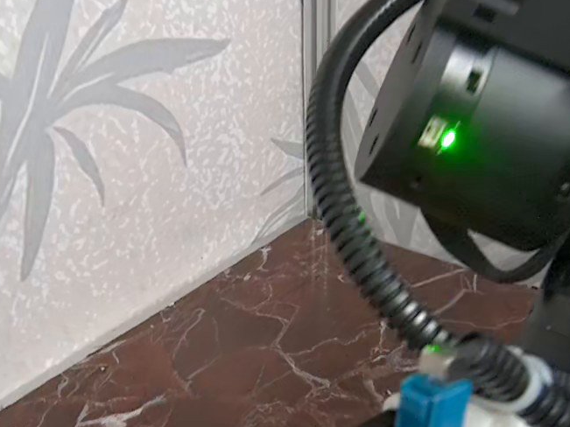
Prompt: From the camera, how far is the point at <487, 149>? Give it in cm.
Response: About 17.4 centimetres from the camera.

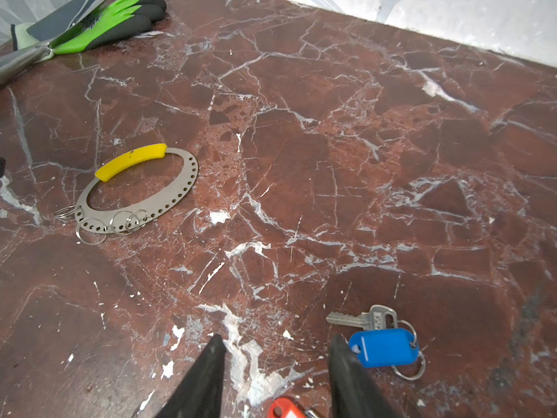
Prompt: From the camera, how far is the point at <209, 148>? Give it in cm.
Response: About 27.4 centimetres from the camera.

